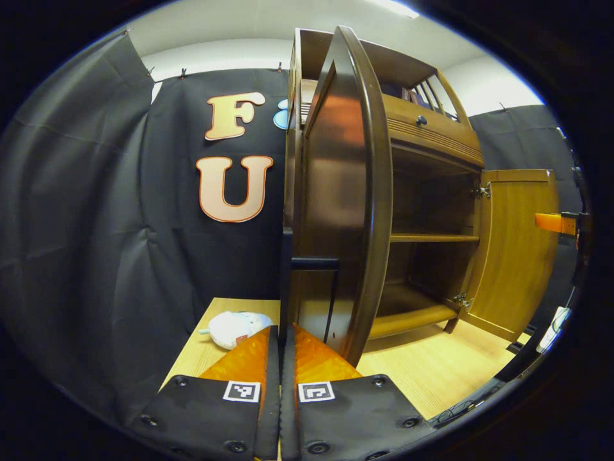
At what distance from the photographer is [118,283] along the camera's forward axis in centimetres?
49.3

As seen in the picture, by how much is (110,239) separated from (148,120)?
661mm

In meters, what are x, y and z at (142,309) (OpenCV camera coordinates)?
(-0.653, 0.370, 0.573)

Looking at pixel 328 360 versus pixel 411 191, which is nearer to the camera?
pixel 328 360

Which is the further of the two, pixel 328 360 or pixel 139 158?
pixel 139 158

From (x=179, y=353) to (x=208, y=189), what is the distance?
90.8cm

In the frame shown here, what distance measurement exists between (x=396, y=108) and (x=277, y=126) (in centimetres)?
61.2

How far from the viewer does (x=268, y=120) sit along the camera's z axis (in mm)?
803

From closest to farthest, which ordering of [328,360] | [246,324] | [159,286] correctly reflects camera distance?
1. [328,360]
2. [246,324]
3. [159,286]

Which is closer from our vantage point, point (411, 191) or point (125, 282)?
point (125, 282)

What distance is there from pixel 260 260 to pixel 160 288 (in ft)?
1.601

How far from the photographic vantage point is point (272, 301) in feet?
2.915

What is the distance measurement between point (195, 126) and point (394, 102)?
0.829 meters

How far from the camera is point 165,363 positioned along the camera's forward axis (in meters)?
0.576

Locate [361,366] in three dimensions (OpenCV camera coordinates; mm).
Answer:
(153, 391, 405)

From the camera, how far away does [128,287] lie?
1.758 ft

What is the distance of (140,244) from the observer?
0.626 meters

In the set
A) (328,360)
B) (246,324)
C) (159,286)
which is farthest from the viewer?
(159,286)

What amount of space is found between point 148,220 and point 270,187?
1.836 ft

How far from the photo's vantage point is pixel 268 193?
2.771ft

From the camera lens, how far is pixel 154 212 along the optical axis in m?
0.685

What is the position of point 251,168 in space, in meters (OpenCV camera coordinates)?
(-0.228, -0.299, 0.807)

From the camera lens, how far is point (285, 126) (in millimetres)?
821
